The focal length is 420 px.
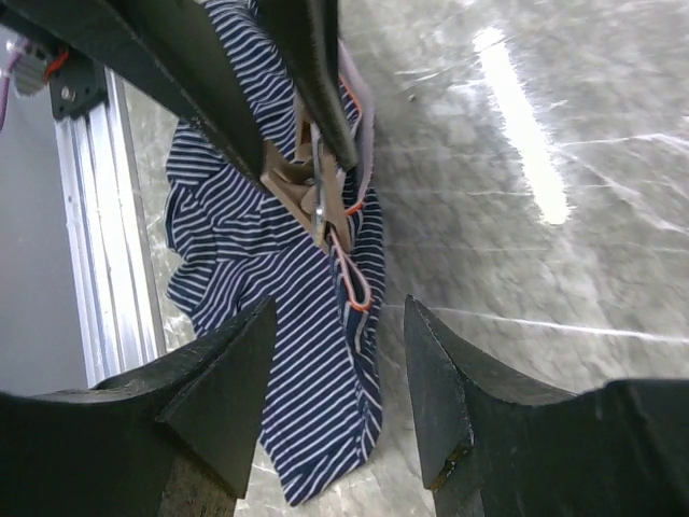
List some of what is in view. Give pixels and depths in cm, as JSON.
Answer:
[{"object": "underwear", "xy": [312, 345], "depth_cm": 29.4}, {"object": "orange-trimmed waistband", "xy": [363, 282], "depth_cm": 15.9}]

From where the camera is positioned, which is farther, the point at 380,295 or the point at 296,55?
the point at 380,295

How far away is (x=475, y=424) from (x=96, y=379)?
41.3 centimetres

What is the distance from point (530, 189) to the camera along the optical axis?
0.817 ft

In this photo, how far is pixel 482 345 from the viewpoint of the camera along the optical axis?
0.25m

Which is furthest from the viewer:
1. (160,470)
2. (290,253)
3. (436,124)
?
(290,253)

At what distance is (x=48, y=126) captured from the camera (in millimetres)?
443

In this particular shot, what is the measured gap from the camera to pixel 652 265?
22.1 cm

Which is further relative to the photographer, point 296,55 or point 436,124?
point 436,124

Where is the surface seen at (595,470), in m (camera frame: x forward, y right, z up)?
(0.037, 0.021, -0.019)

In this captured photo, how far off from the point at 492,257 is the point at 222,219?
0.20 meters

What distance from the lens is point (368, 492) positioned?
27.1 cm

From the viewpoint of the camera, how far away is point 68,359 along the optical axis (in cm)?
39.7

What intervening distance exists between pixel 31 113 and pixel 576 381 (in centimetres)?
57.0

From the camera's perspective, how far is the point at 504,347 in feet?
0.81

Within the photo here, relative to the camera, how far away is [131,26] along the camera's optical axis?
0.321ft

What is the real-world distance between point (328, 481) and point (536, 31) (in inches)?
12.35

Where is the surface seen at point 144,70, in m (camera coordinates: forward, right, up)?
(0.107, -0.053, 0.048)
